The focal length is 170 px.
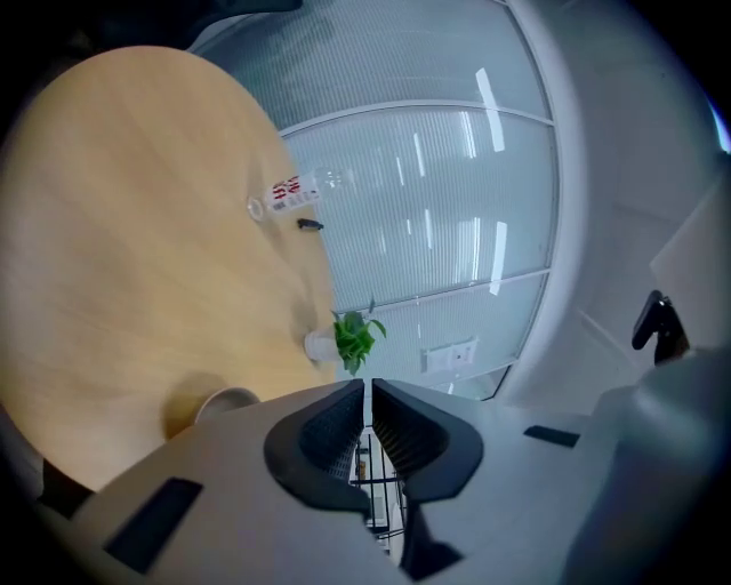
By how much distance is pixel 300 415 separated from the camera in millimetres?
64

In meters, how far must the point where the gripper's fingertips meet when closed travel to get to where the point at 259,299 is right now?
0.319

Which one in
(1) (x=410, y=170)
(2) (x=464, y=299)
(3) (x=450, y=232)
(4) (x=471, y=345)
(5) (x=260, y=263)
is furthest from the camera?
(4) (x=471, y=345)

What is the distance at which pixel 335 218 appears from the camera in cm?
83.3

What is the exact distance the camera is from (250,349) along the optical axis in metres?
0.276

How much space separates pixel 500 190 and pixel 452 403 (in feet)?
3.978

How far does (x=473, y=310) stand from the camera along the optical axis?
108.9 centimetres

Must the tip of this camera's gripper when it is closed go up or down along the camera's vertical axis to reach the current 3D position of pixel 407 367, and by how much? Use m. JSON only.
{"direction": "down", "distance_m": 0.532}

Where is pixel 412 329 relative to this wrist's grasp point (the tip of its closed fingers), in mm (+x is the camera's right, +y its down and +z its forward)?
(315, 190, 1028)

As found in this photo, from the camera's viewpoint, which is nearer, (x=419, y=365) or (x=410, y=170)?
(x=410, y=170)

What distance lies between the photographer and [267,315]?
347 millimetres

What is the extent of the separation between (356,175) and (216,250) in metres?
0.738

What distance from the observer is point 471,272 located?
973 mm

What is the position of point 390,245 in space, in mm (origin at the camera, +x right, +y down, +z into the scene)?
(131, -262, 894)

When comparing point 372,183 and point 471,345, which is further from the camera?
point 471,345

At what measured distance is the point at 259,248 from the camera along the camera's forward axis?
0.340 meters

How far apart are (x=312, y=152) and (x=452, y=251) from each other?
916mm

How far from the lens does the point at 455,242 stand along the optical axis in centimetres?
89.5

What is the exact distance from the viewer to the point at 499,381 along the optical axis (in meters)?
1.507

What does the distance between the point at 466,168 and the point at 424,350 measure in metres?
1.198

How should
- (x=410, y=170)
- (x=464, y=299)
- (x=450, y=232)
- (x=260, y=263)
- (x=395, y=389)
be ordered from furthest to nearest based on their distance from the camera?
1. (x=464, y=299)
2. (x=450, y=232)
3. (x=410, y=170)
4. (x=260, y=263)
5. (x=395, y=389)

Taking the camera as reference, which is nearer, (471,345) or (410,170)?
(410,170)

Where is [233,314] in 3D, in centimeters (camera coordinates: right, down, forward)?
(-22.3, 3.5, 24.9)

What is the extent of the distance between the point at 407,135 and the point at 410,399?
1.013 metres

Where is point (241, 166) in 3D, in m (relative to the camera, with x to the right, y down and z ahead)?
(-0.256, -0.265, 0.261)

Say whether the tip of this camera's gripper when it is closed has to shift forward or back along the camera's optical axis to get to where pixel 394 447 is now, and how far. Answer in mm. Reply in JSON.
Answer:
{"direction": "back", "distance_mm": 35}

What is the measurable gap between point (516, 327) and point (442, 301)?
84.8cm
